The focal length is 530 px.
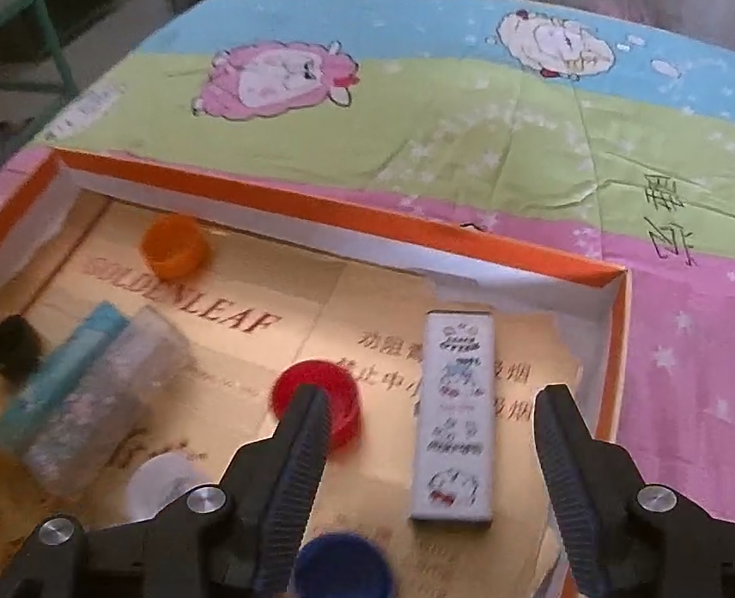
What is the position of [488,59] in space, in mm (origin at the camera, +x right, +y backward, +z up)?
(78, -322, 160)

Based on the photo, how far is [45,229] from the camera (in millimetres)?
263

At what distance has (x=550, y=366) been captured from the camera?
18.1 centimetres

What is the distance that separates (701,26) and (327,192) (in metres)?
1.155

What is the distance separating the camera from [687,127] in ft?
0.884

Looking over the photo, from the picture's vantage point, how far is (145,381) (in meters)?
0.185

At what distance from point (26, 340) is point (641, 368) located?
262mm

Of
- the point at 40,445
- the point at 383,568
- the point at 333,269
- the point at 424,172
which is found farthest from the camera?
the point at 424,172

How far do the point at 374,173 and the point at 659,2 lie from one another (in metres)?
1.205

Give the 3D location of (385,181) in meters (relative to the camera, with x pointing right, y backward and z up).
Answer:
(0.009, -0.259, 0.058)

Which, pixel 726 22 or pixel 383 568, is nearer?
pixel 383 568

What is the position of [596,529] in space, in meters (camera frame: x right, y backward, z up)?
(0.034, -0.072, -0.037)

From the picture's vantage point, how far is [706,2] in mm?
869

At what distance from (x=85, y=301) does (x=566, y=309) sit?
0.703 ft

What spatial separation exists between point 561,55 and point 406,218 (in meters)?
0.226

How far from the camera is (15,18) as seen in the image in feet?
5.976

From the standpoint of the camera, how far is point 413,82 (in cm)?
31.2

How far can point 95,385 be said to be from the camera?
0.578ft

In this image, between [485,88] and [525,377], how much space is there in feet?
0.651

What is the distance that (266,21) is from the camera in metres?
0.399

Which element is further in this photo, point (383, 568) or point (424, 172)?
point (424, 172)

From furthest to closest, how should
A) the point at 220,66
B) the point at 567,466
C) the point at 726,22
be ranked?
the point at 726,22
the point at 220,66
the point at 567,466

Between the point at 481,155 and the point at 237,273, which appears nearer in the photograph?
the point at 237,273
